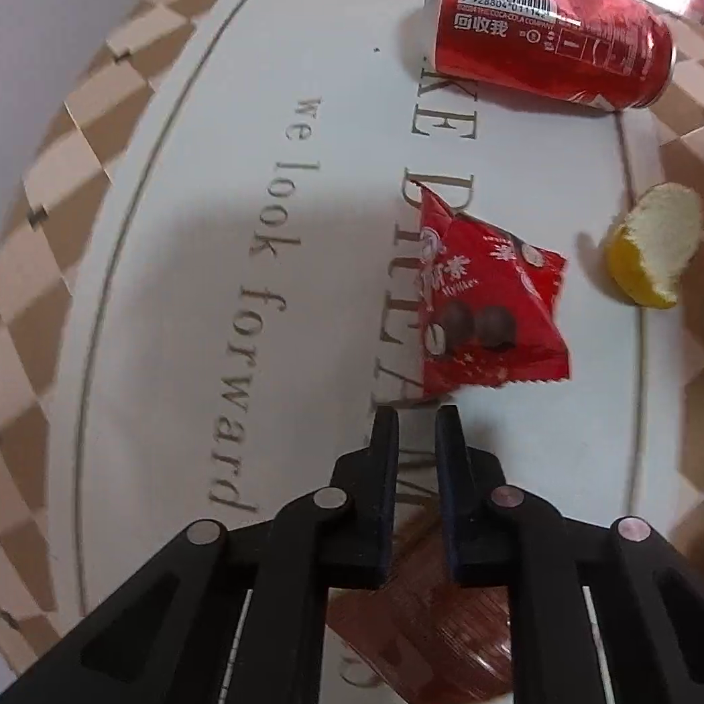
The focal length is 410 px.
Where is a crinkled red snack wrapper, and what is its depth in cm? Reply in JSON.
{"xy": [487, 298], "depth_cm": 10.6}
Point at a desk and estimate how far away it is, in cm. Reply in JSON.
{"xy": [155, 258], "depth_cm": 14.2}
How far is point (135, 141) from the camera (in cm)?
15.7
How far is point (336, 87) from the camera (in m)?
0.165
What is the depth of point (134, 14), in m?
0.190
